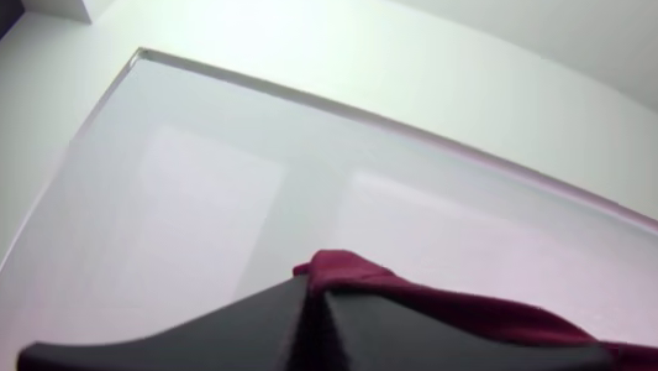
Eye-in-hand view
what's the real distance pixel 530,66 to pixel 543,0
approximately 18.9cm
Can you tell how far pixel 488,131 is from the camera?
approximately 92.6cm
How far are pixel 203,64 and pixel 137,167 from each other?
approximately 29.8cm
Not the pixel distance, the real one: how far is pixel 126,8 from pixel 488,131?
approximately 103.4cm
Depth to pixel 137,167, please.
approximately 83.7cm
